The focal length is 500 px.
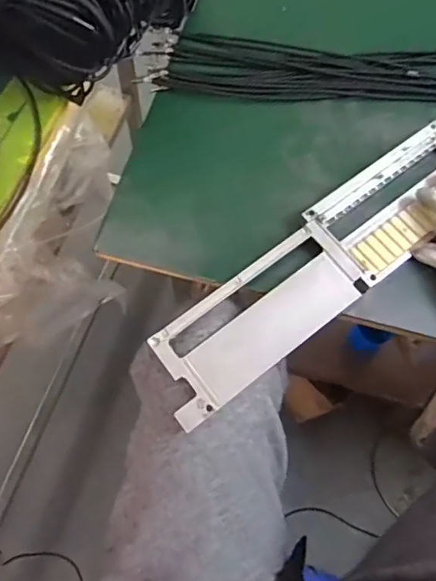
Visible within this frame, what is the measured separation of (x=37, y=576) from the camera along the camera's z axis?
1.07 meters

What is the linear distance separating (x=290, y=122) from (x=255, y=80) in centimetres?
6.7

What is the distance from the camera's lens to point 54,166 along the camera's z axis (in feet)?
2.02

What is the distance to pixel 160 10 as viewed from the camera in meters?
0.57

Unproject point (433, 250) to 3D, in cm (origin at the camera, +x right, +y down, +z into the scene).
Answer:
(21.3, -4.0, 48.6)

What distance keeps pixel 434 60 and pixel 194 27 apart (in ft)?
1.39

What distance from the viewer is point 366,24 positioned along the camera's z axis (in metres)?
0.69

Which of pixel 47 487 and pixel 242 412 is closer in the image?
pixel 242 412

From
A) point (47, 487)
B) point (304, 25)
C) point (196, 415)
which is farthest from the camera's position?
point (47, 487)

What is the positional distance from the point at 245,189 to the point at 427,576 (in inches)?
16.12

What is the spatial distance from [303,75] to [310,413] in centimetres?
71.6

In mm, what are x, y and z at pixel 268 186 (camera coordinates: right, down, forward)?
(54, -111, 523)

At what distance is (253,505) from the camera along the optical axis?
472mm

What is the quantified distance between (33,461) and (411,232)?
948mm

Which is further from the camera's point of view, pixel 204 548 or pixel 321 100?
pixel 321 100

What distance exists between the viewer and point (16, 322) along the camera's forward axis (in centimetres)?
80.9

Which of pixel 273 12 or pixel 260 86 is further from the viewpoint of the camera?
pixel 273 12

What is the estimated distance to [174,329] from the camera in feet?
1.50

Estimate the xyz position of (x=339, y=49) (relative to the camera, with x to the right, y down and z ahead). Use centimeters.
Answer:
(18.5, -36.9, 73.9)

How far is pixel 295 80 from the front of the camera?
0.56 meters

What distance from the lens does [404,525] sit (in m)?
0.51

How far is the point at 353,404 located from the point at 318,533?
1.245 ft

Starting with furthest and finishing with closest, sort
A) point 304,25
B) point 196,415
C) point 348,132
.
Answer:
point 304,25 > point 348,132 > point 196,415
